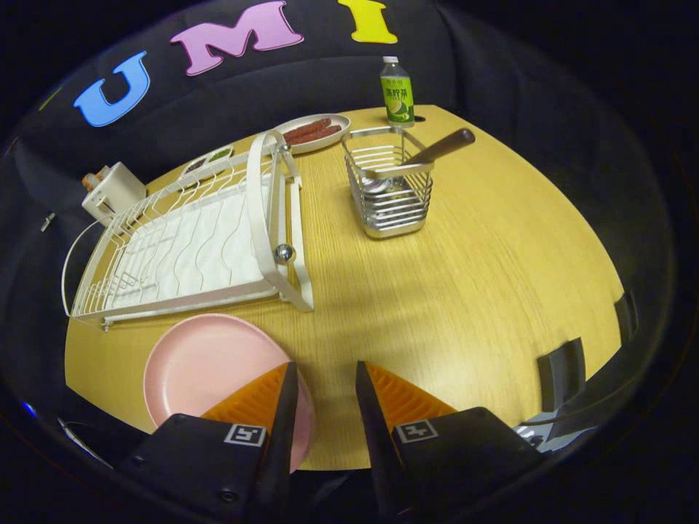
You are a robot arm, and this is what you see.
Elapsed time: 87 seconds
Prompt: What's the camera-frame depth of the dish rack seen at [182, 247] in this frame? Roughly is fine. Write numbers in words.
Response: Thirty centimetres.

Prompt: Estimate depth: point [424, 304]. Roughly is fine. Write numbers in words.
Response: Twenty centimetres.

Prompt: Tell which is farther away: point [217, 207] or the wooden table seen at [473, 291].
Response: Point [217, 207].

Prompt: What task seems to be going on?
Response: The gripper seems to be about to pick up the pink plate, perhaps to put it in the dish rack.

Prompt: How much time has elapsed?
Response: 87 seconds

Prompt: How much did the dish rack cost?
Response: Can't tell from the photo.

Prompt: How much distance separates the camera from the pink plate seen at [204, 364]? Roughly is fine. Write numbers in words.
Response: Nineteen centimetres.

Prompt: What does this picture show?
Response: A gripper with orange fingers is over a wooden table holding a pink plate, a white dish rack, a metal basket with a utensil in it, and a bottle with a green label, with colourful letters on a dark backdrop behind.

